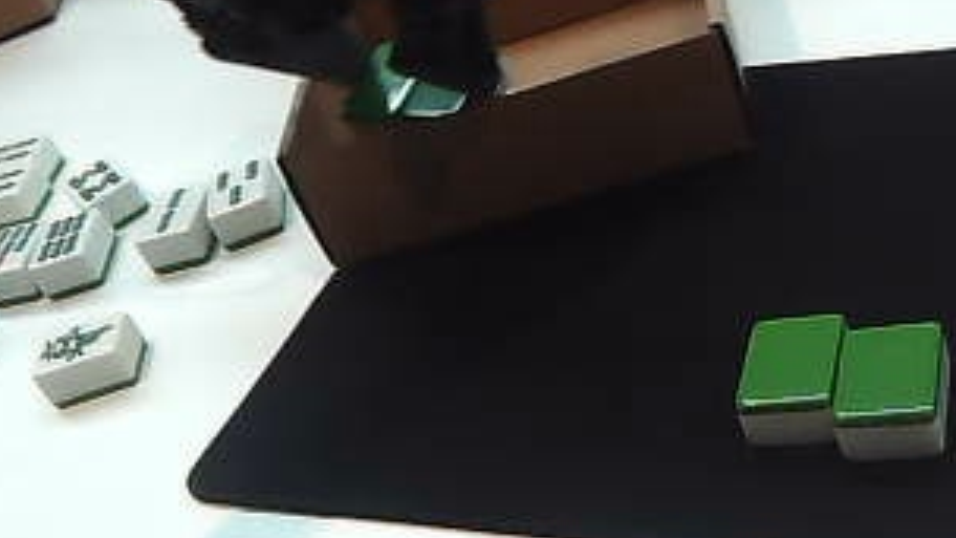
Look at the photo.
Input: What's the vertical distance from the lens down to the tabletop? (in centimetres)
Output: The camera is at 34.9 centimetres.
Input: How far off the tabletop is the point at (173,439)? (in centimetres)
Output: Its height is 0.0 centimetres.
